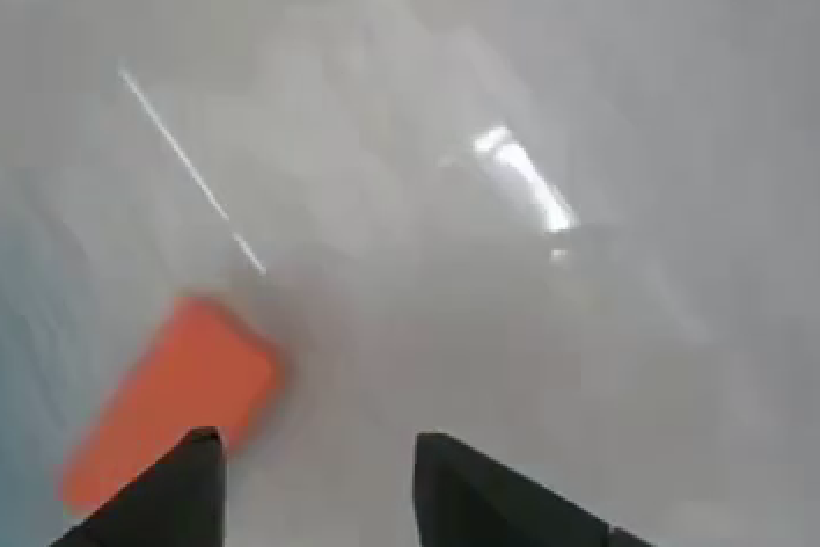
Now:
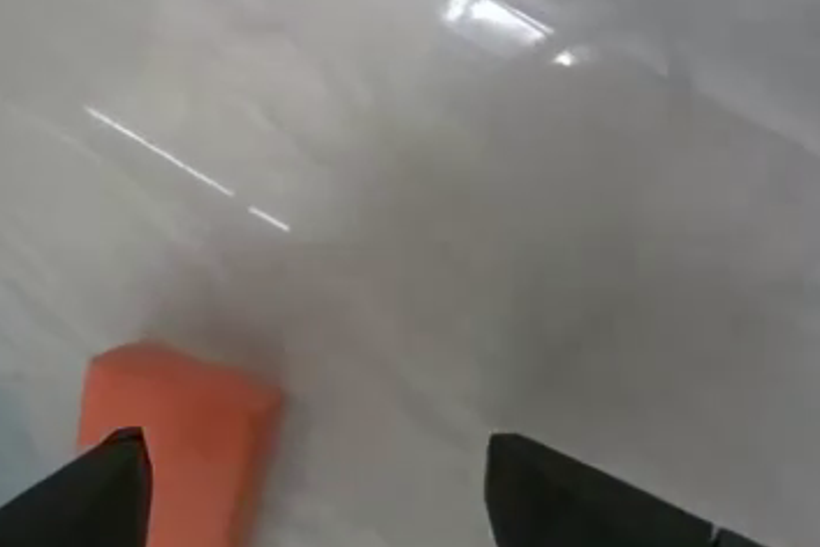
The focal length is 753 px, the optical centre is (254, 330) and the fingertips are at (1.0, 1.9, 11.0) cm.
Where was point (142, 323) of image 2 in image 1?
[217, 278]
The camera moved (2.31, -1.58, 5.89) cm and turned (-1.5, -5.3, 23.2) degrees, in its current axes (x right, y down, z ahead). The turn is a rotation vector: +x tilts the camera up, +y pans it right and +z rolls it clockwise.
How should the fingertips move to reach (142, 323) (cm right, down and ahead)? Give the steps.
In image 1: (217, 278)
Lens distortion: small
Corrected for the turn = (217, 278) rotated by (1.5, 5.3, -23.2) degrees = (263, 264)
Shift in x = 263 - 142 = 121 px
Pixels from centre = 263 - 254 = 9 px
Depth = (focal length · move right - pixels from centre · move ahead) / shift = (753 · 2.31 - 9 · 5.89) / 121 = (1739.43 - 53.01) / 121 = 1686.42 / 121 = 13.9 cm
Right of the camera = (x - centre x) · depth / focal length = (142 - 254) · 13.9 / 753 = -2.1 cm
Down from the camera = (y - centre y) · depth / focal length = (323 - 330) · 13.9 / 753 = -0.1 cm
From the fingertips = (right, down, depth) - fingertips = (-2.1, -0.1, 13.9) - (1.0, 1.9, 11.0) = (-3.1, -2.0, 2.9) cm
If I closed now, would that point be between the fingertips? no
